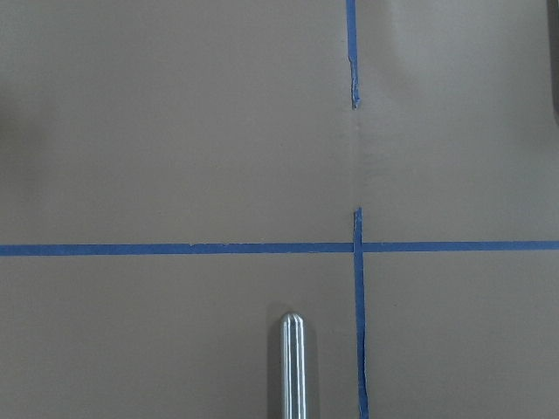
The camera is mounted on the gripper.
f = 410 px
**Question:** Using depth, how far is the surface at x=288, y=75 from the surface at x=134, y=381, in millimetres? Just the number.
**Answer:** 331

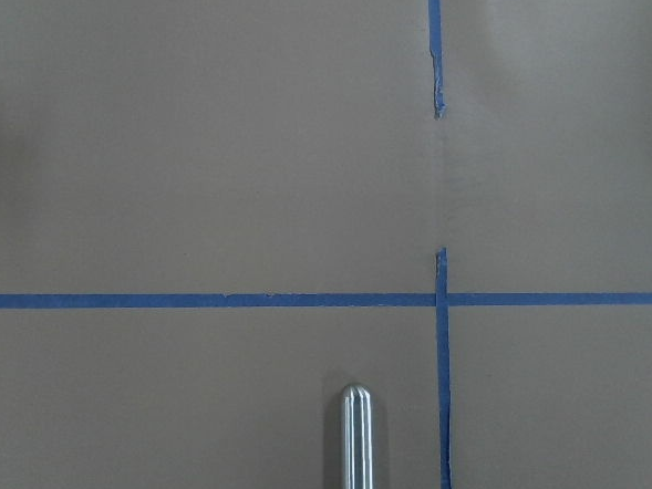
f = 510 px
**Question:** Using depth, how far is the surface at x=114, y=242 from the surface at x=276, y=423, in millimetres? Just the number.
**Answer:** 175

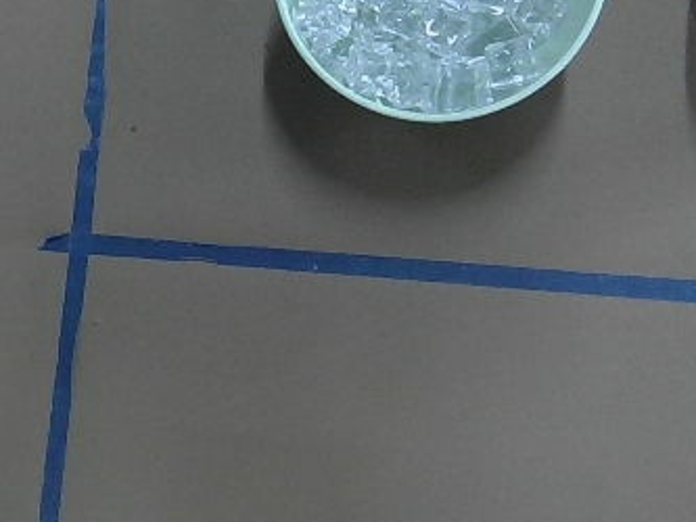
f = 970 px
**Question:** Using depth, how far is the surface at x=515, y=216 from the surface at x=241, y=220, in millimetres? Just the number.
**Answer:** 125

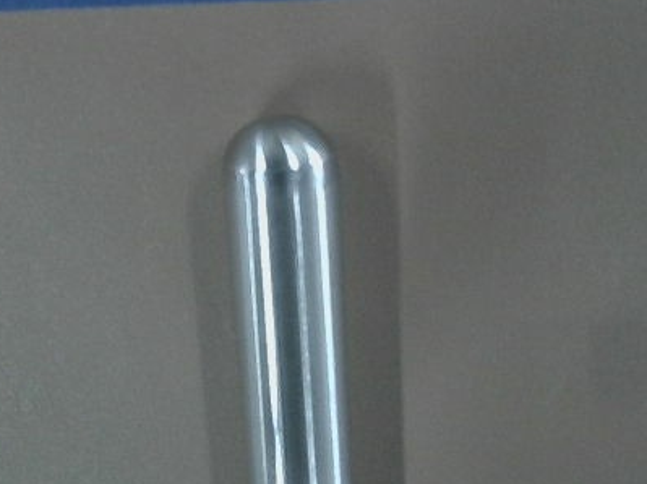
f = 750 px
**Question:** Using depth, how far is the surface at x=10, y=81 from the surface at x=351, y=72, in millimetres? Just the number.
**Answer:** 75

